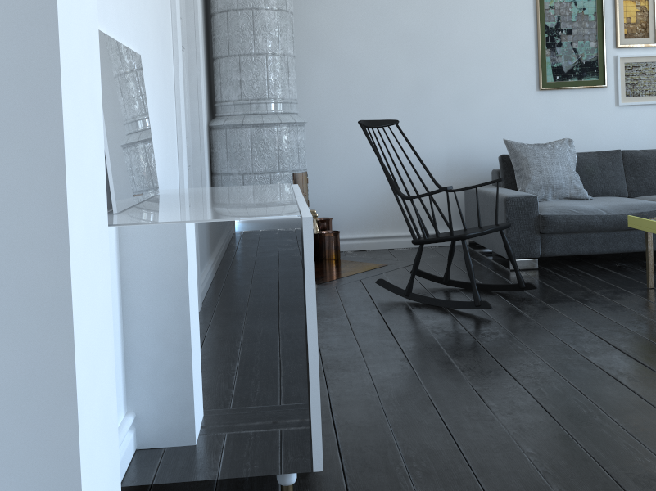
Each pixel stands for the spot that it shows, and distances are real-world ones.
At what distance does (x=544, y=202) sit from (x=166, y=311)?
151 inches

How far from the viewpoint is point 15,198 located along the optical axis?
0.97 metres

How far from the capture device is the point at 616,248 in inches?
186

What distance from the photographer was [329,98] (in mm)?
5577

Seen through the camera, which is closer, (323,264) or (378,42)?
(323,264)

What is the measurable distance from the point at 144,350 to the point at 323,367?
1361 mm

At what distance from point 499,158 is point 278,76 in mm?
1789

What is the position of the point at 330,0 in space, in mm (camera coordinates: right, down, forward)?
(19, -1914, 5463)

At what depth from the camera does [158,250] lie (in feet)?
5.58

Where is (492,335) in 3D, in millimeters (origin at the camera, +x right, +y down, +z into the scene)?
(733, 397, 3283)

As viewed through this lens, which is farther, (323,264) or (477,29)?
(477,29)

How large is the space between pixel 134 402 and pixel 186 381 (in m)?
0.13

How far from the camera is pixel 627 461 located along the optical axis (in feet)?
6.74

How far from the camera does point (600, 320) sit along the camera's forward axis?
345cm

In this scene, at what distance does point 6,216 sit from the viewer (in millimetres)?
969

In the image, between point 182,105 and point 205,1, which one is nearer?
point 182,105

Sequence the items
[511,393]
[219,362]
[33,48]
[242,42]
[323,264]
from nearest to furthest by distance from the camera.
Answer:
[33,48]
[219,362]
[511,393]
[242,42]
[323,264]

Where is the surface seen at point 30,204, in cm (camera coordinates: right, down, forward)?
(-40, -6, 97)

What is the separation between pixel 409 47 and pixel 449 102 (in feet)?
1.78

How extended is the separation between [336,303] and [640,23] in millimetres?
3653

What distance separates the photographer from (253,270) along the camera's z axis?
67.8 inches

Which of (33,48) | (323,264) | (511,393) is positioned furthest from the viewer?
(323,264)

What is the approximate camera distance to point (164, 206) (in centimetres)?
563
